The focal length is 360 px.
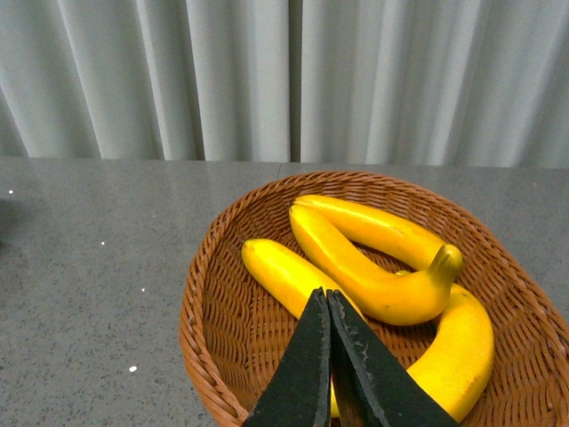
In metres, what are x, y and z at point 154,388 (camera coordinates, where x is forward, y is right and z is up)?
(0.259, -0.097, -0.126)

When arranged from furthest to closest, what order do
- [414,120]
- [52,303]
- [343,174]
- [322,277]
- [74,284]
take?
[414,120] > [343,174] > [74,284] > [52,303] > [322,277]

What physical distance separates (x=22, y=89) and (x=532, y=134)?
875 mm

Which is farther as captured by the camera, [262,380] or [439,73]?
[439,73]

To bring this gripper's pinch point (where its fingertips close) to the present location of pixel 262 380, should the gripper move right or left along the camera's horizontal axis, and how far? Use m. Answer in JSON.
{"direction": "left", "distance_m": 0.024}

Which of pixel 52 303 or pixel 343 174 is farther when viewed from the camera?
pixel 343 174

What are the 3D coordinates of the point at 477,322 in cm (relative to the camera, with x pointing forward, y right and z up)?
(25.1, 13.8, -7.5)

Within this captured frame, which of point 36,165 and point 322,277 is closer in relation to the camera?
point 322,277

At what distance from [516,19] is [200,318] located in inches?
23.88

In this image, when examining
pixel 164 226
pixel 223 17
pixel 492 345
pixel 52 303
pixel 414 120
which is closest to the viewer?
pixel 492 345

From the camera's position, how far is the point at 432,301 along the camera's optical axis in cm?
25.3

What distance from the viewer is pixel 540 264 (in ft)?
1.266

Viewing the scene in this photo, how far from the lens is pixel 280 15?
1.689 feet

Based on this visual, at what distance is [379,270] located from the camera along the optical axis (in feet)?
1.003

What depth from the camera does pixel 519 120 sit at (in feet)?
1.912

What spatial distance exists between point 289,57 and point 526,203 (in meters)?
0.418

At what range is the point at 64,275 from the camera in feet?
1.195

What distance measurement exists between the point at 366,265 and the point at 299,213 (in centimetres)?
9.2

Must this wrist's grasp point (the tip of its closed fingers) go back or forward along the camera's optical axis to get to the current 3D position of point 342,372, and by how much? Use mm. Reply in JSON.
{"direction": "back", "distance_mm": 21}

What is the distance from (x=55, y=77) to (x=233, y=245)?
1.695ft

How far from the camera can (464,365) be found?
8.62 inches

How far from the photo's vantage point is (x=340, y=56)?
56.0 centimetres

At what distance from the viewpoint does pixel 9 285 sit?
0.351 meters

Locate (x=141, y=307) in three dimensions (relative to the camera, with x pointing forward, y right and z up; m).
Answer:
(0.327, -0.133, -0.083)

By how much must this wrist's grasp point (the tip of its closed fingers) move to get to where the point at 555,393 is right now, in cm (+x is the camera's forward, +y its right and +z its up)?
(9.7, 14.4, -7.6)

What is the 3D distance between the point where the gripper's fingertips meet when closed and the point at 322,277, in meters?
0.199

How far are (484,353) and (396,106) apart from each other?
17.63 inches
